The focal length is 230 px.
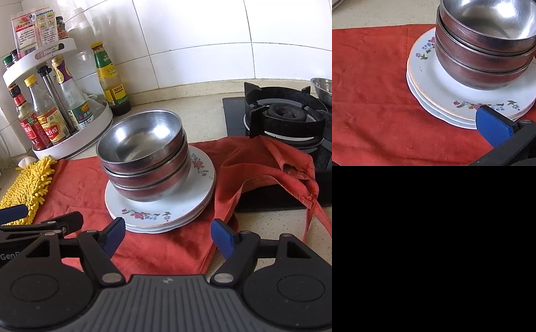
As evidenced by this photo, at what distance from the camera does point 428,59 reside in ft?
0.957

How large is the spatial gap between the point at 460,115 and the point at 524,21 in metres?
0.126

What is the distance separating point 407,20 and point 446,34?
0.687ft

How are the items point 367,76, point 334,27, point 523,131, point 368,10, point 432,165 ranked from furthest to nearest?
point 368,10 > point 334,27 > point 367,76 > point 432,165 > point 523,131

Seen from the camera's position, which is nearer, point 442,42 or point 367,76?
point 442,42

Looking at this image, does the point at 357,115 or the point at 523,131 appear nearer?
the point at 523,131

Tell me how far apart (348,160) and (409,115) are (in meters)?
0.088

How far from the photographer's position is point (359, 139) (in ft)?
0.788

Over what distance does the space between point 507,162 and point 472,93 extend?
19.2cm

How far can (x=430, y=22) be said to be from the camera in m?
0.403

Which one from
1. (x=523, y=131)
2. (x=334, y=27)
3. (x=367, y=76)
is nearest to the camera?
(x=523, y=131)

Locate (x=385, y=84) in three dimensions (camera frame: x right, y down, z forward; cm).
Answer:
(-6.4, 0.3, 29.8)

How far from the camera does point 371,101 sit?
278 mm

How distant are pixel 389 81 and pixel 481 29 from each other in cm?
13.7

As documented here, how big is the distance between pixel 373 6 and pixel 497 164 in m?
0.425

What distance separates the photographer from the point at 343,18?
39.5 centimetres

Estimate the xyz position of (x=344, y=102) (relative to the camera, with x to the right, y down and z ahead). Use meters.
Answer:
(-0.110, 0.026, 0.272)

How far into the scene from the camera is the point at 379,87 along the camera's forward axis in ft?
0.963

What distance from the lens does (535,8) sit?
230mm

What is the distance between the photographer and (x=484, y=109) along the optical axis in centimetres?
13.9

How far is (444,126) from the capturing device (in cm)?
25.9

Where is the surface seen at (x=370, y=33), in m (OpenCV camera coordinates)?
(-0.106, -0.082, 0.366)
